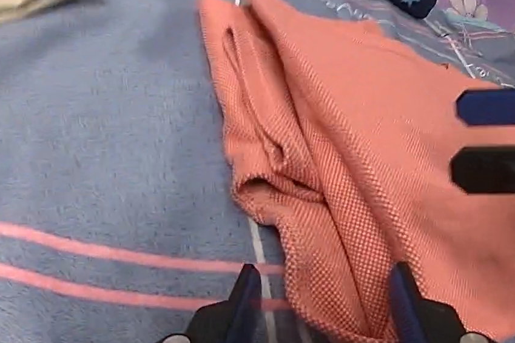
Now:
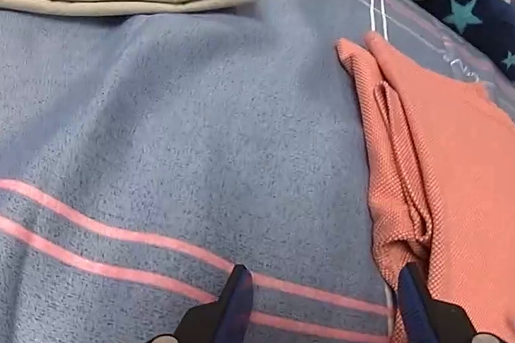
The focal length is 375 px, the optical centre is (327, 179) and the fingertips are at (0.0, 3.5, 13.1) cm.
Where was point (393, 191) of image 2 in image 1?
[244, 131]
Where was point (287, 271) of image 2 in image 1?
[118, 238]
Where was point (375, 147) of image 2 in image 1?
[222, 93]
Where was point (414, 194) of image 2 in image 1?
[275, 131]
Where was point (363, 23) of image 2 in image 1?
out of view
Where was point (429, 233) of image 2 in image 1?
[305, 168]
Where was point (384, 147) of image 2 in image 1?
[232, 90]
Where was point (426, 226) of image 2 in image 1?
[285, 157]
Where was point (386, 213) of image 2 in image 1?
[239, 155]
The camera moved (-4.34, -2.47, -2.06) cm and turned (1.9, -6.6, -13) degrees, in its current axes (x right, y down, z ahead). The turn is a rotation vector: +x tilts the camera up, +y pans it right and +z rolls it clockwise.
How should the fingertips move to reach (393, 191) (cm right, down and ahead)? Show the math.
Same point in image 1: (244, 131)
Lens distortion: small
With the camera's turn undone = (244, 131) rotated by (-1.9, 6.6, 13) degrees = (299, 132)
Shift in x = 299 - 393 = -94 px
Pixels from centre = 299 - 327 = -28 px
Depth = (focal length · move right - pixels from centre · move ahead) / shift = (375 · (-4.34) - (-28) · (-2.06)) / (-94) = (-1627.5 - 57.68) / (-94) = -1685.18 / (-94) = 17.9 cm
Right of the camera = (x - centre x) · depth / focal length = (393 - 327) · 17.9 / 375 = 3.2 cm
Down from the camera = (y - centre y) · depth / focal length = (191 - 179) · 17.9 / 375 = 0.6 cm
From the fingertips = (right, down, depth) - fingertips = (3.2, 0.6, 17.9) - (0.0, 3.5, 13.1) = (3.2, -2.9, 4.8) cm
Between the fingers? no
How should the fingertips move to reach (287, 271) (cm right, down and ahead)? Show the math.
Same point in image 1: (118, 238)
Lens distortion: too large to triangulate
Depth by eye ≈ 13.4 cm
Right of the camera = (x - centre x) · depth / focal length = (287 - 327) · 13.4 / 375 = -1.4 cm
Down from the camera = (y - centre y) · depth / focal length = (271 - 179) · 13.4 / 375 = 3.3 cm
From the fingertips = (right, down, depth) - fingertips = (-1.4, 3.3, 13.4) - (0.0, 3.5, 13.1) = (-1.4, -0.2, 0.3) cm
Between the fingers? yes
